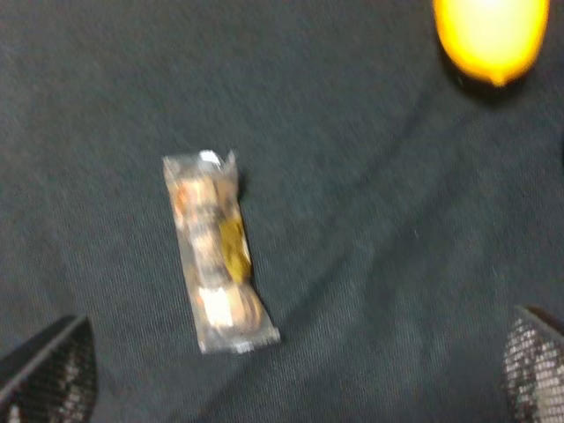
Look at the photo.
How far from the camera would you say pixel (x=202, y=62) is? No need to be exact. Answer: 34 cm
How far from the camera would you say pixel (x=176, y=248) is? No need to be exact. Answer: 35 cm
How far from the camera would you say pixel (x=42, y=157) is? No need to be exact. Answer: 35 cm
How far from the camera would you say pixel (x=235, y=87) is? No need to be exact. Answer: 34 cm
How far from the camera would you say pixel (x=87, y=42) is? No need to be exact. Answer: 34 cm
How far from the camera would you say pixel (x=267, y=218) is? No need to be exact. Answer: 35 cm
